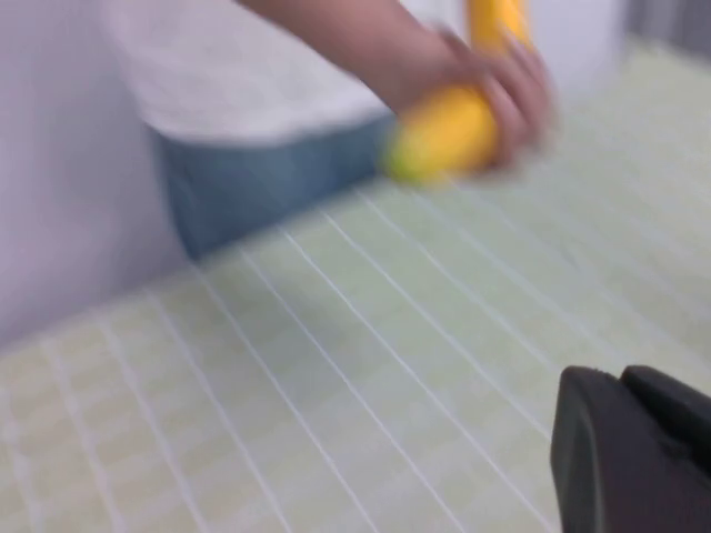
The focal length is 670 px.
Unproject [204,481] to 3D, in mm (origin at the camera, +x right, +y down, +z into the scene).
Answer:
(-104, 143, 483)

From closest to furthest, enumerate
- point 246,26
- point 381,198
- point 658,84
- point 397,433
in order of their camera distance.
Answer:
point 397,433 < point 246,26 < point 381,198 < point 658,84

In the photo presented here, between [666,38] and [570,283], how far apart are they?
76.9 centimetres

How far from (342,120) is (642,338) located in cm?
37.9

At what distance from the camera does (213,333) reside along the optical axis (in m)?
0.59

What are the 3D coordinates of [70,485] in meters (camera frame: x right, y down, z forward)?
(-0.201, 0.147, 0.488)

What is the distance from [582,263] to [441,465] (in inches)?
10.18

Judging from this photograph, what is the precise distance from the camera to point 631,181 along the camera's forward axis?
711 millimetres

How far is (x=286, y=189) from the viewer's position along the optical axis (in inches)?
29.38

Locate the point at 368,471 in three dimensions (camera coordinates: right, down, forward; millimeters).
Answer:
(12, 135, 479)

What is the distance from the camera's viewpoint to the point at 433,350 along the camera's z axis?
55.9 cm

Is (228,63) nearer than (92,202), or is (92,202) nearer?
(228,63)

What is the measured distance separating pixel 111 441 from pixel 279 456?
13.1 centimetres

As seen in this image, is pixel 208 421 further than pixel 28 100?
No

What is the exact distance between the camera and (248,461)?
19.37 inches

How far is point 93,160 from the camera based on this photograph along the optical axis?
0.85 metres

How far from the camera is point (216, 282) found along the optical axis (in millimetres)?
640

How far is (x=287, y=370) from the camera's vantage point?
553 mm

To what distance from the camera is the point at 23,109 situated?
2.553 ft

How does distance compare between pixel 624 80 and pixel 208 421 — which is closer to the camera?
pixel 208 421

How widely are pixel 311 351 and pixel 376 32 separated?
0.26 metres

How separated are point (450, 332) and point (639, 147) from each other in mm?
352

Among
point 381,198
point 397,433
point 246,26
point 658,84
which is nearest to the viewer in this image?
point 397,433
